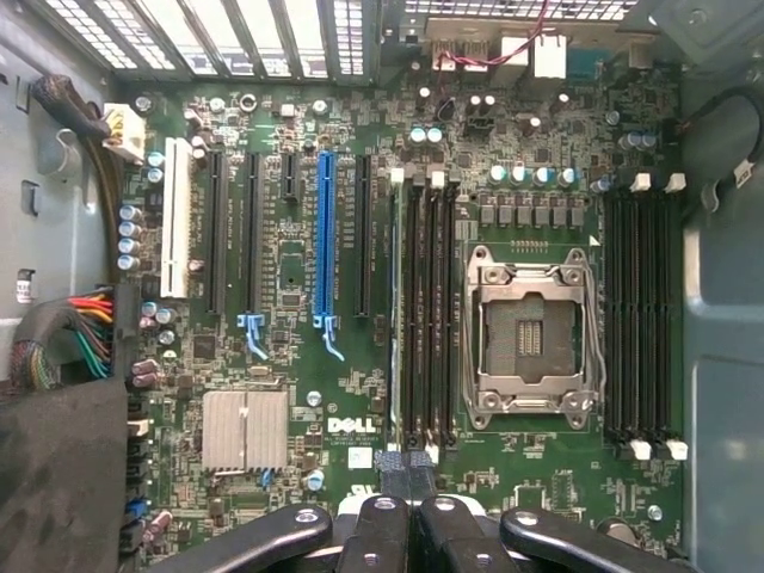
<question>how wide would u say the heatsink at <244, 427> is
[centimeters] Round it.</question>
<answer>Approximately 4 centimeters.</answer>
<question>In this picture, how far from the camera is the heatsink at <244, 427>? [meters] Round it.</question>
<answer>About 0.26 meters.</answer>
